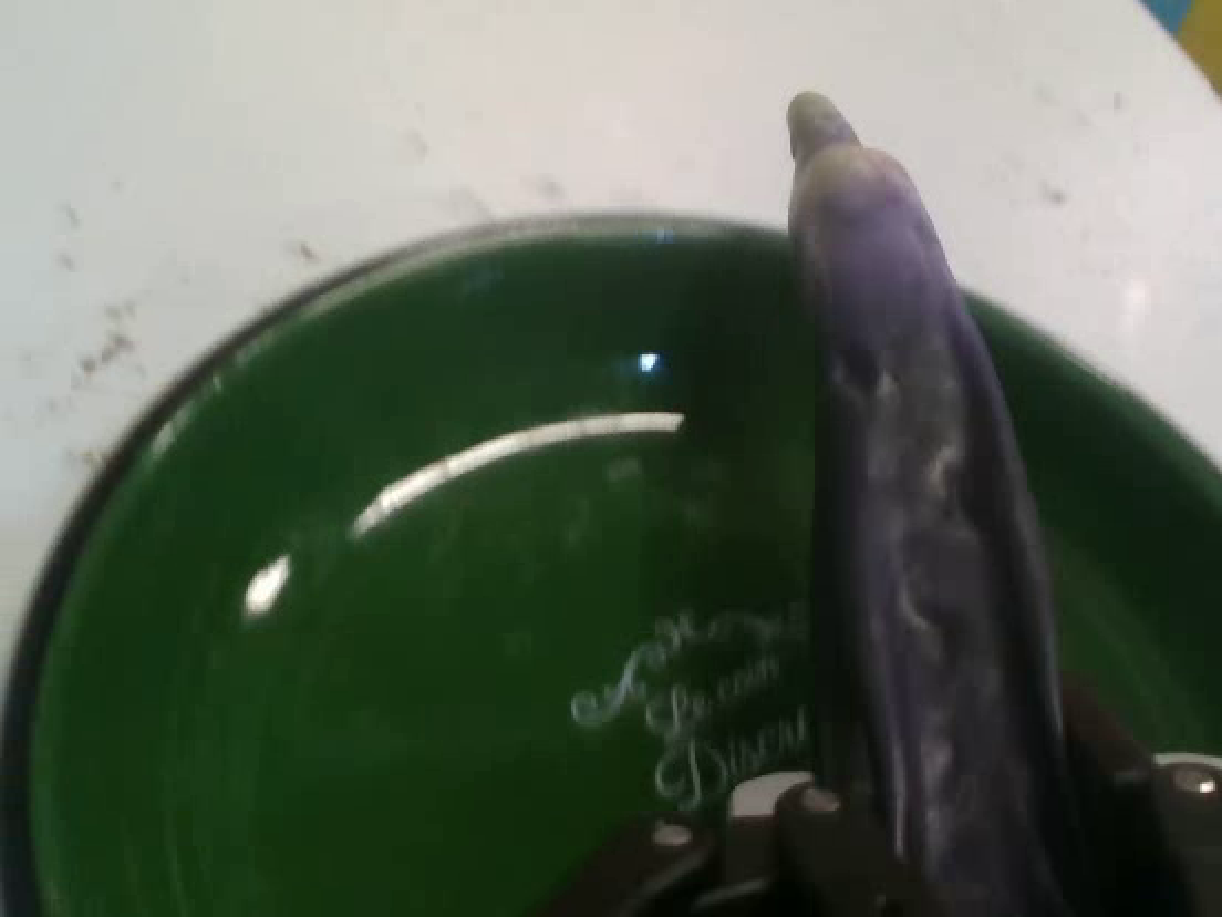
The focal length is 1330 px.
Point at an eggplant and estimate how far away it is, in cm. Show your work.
Position in the image: (933, 605)
Edge pixels: (814, 544), (1035, 512)
Size in the image = sqrt((1035 - 814)**2 + (544 - 512)**2) = 223 px
True size ~ 3.0 cm
Distance = focal length * true size / size in the image = 1330 * 3.0 / 223 = 17.9 cm
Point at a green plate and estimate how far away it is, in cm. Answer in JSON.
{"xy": [430, 594], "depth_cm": 24.2}
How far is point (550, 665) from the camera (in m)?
0.241
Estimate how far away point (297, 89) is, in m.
0.330
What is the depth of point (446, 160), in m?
0.327
